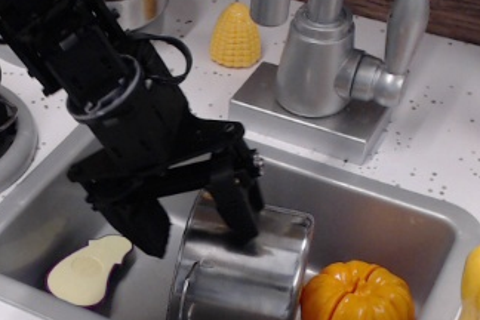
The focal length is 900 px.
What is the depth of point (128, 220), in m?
0.47
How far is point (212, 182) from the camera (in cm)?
43.6
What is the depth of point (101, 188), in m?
0.47
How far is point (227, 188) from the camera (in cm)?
43.6
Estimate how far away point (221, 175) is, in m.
0.43
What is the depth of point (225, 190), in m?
0.44
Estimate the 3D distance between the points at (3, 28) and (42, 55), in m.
0.02
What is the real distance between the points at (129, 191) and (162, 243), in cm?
4.4
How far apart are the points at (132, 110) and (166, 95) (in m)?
0.04
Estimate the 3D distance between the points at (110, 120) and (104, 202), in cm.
5.8
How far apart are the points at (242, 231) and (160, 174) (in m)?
0.05
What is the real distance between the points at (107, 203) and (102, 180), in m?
0.01
